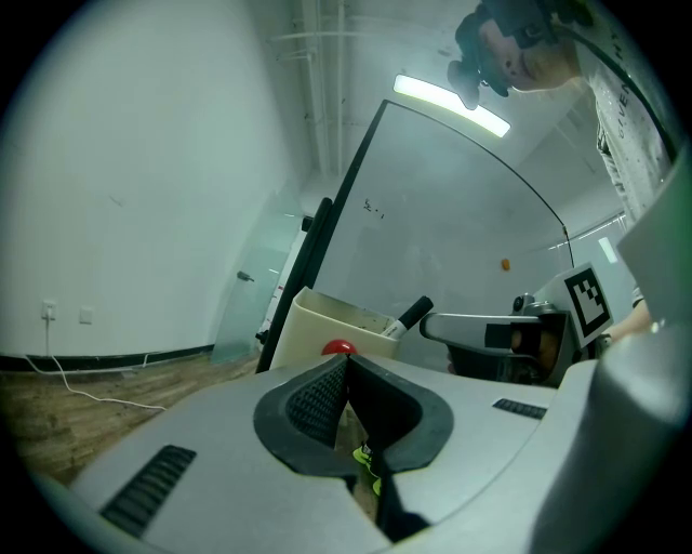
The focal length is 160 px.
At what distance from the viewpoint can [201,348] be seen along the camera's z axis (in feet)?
4.356

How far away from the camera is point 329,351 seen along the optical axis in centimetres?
13.4

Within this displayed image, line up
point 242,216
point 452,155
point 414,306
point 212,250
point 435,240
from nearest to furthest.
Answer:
point 414,306
point 435,240
point 452,155
point 212,250
point 242,216

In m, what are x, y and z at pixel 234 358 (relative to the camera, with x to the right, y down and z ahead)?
(-1.402, 1.038, 1.714)

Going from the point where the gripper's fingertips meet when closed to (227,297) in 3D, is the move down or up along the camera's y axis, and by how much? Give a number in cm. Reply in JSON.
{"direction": "down", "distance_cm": 16.4}

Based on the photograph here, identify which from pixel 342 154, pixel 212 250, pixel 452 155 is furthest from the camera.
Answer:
pixel 342 154

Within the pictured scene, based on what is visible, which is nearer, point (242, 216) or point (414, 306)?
point (414, 306)

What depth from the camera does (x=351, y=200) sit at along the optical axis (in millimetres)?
288

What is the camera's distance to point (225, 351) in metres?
1.595

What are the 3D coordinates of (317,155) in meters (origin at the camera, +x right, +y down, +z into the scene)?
(-0.418, -1.864, 2.143)

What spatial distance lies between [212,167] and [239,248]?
83.0 cm

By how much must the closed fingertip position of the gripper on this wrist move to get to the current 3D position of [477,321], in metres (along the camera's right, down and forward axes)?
(0.109, -0.014, 0.008)

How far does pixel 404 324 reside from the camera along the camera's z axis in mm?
155

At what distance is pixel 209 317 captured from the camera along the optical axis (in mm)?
1340

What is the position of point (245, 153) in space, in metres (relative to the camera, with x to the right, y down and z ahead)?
(-0.885, -1.114, 1.124)

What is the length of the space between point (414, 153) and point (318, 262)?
0.376 meters

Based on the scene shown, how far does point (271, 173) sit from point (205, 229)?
0.964m

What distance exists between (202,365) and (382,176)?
86.06 inches

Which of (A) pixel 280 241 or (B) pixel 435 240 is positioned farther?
(A) pixel 280 241

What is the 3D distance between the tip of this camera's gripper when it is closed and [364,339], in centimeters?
2.8

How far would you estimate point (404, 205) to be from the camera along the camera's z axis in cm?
30.1

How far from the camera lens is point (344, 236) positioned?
0.900 ft

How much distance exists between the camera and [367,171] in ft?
1.005

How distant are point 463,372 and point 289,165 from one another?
7.818 feet

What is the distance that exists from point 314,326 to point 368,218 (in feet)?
0.735

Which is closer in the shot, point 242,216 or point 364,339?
point 364,339

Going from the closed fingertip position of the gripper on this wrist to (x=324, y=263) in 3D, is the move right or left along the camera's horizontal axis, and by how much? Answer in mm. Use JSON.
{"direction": "left", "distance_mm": 40}
